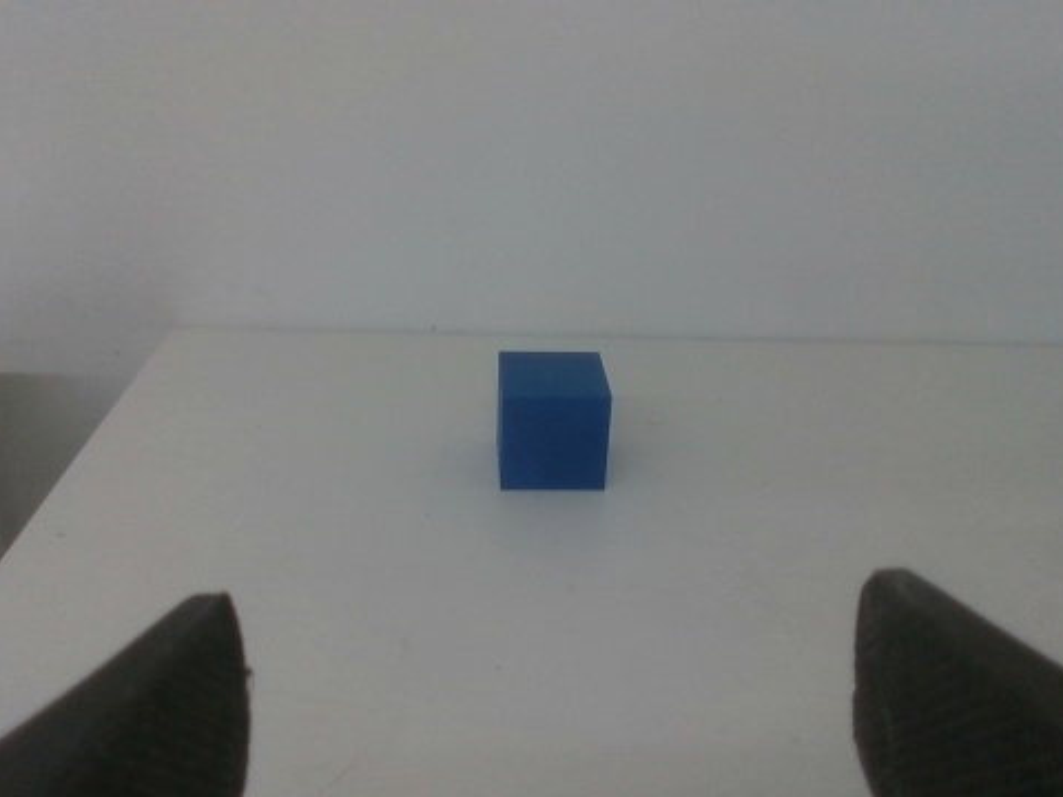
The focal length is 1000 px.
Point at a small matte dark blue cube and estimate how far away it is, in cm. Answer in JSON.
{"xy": [554, 390], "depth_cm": 47.1}
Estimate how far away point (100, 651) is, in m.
0.381
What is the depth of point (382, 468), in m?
0.506
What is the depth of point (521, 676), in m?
0.373
